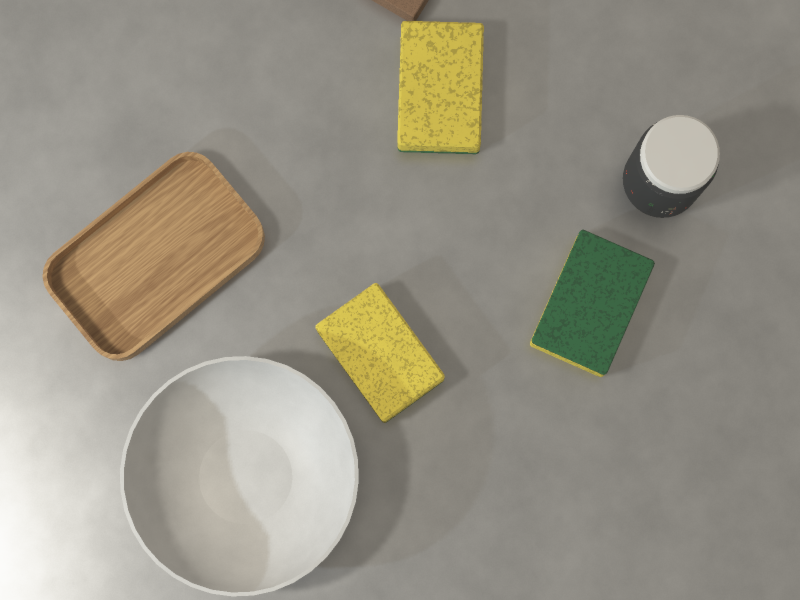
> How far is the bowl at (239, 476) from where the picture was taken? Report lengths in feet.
4.4ft
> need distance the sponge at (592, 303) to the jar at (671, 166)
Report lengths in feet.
0.4ft
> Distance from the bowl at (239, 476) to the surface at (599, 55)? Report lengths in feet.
1.5ft
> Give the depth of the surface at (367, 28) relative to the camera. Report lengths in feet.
4.6ft
